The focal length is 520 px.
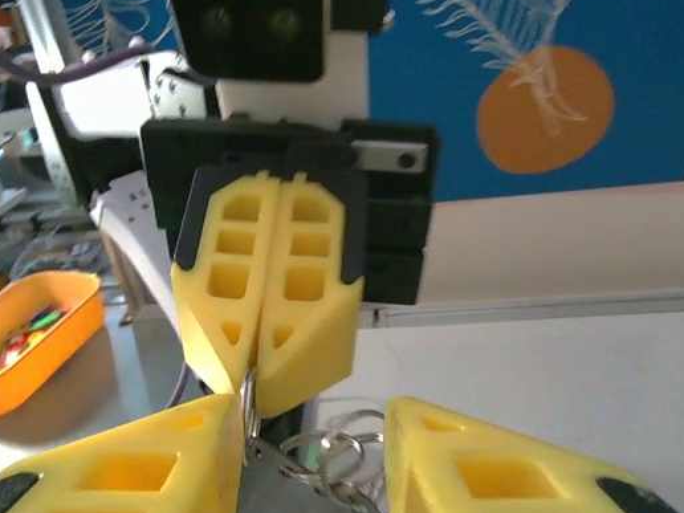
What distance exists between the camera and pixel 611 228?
2.409 feet

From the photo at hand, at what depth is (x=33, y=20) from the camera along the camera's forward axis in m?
0.587

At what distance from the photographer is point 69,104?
1.301ft

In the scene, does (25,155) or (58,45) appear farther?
(25,155)

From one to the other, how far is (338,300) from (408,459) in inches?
2.38

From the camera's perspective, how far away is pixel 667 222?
2.388 ft

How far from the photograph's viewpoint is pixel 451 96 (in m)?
0.645

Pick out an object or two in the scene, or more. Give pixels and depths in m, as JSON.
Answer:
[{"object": "orange bin", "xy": [4, 340], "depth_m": 0.734}]

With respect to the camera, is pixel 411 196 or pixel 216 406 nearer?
pixel 216 406

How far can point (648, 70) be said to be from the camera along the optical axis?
2.056 feet

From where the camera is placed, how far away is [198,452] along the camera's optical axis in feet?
0.229

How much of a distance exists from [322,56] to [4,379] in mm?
632

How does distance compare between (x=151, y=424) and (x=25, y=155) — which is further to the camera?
(x=25, y=155)

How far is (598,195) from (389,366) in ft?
1.189

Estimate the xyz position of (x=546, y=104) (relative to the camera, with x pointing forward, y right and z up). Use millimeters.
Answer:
(648, 251, 188)

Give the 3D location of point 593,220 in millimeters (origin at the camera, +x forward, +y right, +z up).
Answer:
(729, 341, 50)

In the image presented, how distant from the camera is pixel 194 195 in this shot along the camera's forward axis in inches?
5.83

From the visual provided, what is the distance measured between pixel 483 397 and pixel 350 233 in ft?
1.609
